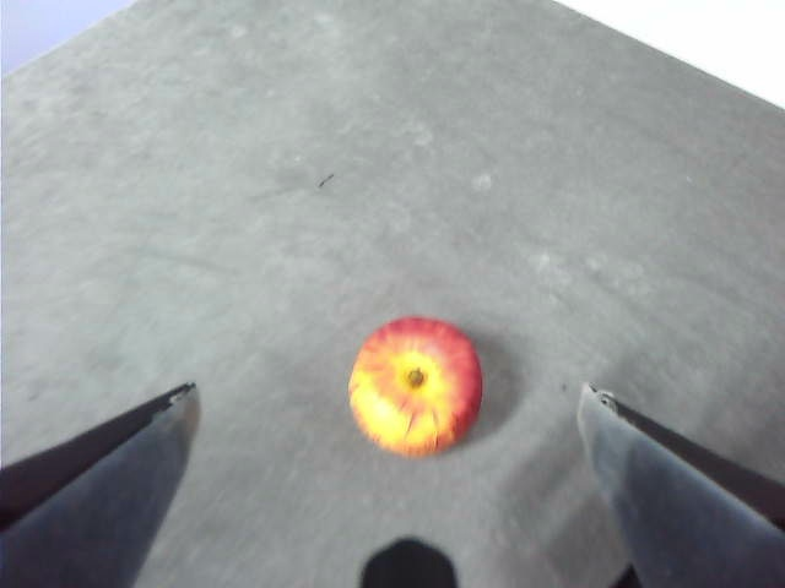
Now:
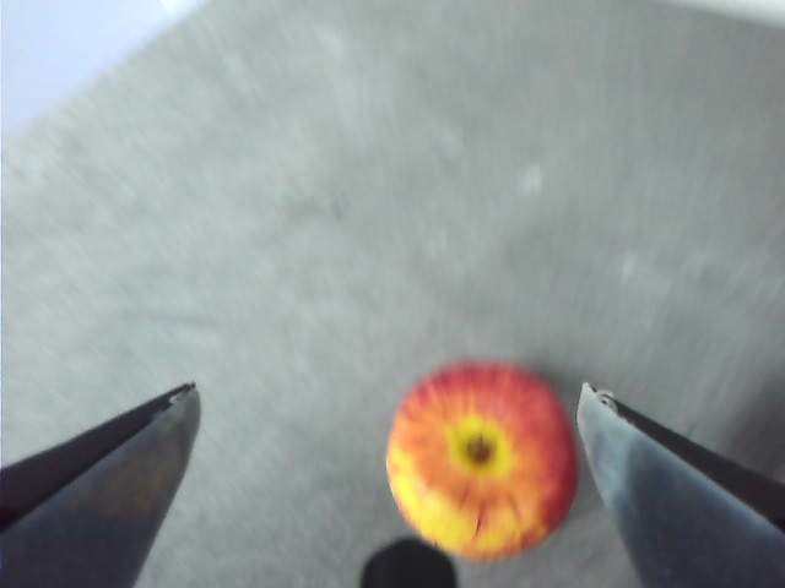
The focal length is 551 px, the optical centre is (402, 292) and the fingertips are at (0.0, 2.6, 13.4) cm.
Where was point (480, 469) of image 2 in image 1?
[415, 390]
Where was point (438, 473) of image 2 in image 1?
[386, 390]
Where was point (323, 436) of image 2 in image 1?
[296, 365]
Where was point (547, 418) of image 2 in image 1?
[466, 359]
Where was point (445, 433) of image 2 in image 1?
[394, 363]
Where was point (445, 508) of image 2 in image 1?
[388, 414]
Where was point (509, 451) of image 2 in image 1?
[437, 379]
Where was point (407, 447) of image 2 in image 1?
[367, 370]
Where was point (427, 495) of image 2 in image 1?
[377, 404]
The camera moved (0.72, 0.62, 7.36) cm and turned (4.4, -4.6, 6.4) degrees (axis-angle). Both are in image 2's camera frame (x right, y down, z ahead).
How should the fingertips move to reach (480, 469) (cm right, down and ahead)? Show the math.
Same point in image 1: (415, 390)
Lens distortion: small
Without the rotation = (415, 390) rotated by (-4.4, 4.6, -6.4) degrees = (473, 430)
Shift in y = 430 − 469 = -39 px
Pixels from centre = 430 − 292 = 138 px
Depth = (focal length × move down − pixels from centre × move ahead) ÷ shift = (551 × 0.62 − 138 × 7.36) ÷ (-39) = (341.62 − 1015.68) ÷ (-39) = -674.06 ÷ (-39) = 17.3 cm
Right of the camera = (x − centre x) × depth ÷ focal length = (480 − 402) × 17.3 ÷ 551 = 2.4 cm
Down from the camera = (y − centre y) × depth ÷ focal length = (469 − 292) × 17.3 ÷ 551 = 5.6 cm
Offset = (right, down, depth) − fingertips = (2.4, 5.6, 17.3) − (0.0, 2.6, 13.4) = (2.4, 3.0, 3.9) cm
Between the fingers? no
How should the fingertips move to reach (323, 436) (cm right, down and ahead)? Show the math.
Same point in image 1: (296, 365)
Lens distortion: small
Without the rotation = (296, 365) rotated by (-4.4, 4.6, -6.4) degrees = (351, 416)
Shift in x = 351 − 323 = 28 px
Pixels from centre = 351 − 402 = -51 px
Depth = (focal length × move right − pixels from centre × move ahead) ÷ shift = (551 × 0.72 − (-51) × 7.36) ÷ 28 = (396.72 − (-375.36)) ÷ 28 = 772.08 ÷ 28 = 27.6 cm
Right of the camera = (x − centre x) × depth ÷ focal length = (323 − 402) × 27.6 ÷ 551 = -4.0 cm
Down from the camera = (y − centre y) × depth ÷ focal length = (436 − 292) × 27.6 ÷ 551 = 7.2 cm
Offset = (right, down, depth) − fingertips = (-4.0, 7.2, 27.6) − (0.0, 2.6, 13.4) = (-4.0, 4.6, 14.2) cm
Between the fingers? no
